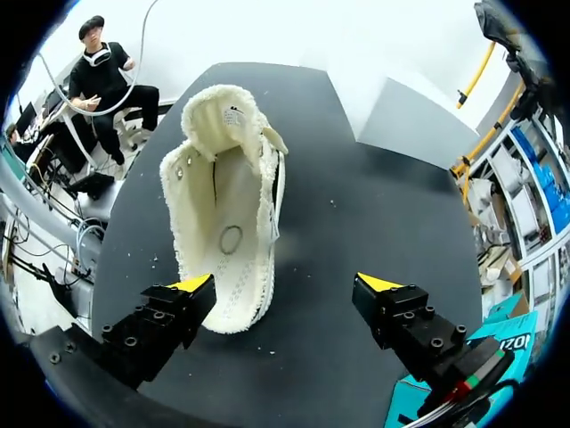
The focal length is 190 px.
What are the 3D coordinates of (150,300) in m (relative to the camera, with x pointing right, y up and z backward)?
(-0.062, -0.041, -0.062)

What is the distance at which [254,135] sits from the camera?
12.8 cm

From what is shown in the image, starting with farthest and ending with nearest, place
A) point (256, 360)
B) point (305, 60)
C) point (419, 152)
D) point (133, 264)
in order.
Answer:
1. point (305, 60)
2. point (419, 152)
3. point (133, 264)
4. point (256, 360)

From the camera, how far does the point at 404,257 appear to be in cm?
21.6

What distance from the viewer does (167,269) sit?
17.1cm

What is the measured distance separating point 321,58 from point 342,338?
1559mm

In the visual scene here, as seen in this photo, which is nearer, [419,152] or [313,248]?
[313,248]

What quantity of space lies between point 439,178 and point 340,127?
256 millimetres

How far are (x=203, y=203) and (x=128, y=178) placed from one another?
0.594 feet

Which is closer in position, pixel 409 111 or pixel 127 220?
pixel 127 220

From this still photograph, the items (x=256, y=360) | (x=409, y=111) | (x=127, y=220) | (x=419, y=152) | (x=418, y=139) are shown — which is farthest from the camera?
(x=419, y=152)

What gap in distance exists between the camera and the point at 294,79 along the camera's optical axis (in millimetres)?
411

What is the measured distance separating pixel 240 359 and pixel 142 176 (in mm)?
275

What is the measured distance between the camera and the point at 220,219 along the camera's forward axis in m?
0.185

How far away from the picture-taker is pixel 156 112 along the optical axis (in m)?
1.053

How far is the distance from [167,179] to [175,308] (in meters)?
0.089

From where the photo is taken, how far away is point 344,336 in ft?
0.536

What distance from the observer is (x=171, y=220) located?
12.8 cm

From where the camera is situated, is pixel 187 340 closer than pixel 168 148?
Yes

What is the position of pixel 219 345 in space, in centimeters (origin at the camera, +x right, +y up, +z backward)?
(-6.7, -13.4, -14.5)

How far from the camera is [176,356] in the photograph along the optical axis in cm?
12.8

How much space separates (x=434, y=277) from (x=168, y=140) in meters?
0.480

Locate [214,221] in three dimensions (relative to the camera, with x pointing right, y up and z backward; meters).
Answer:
(-0.075, -0.010, -0.185)
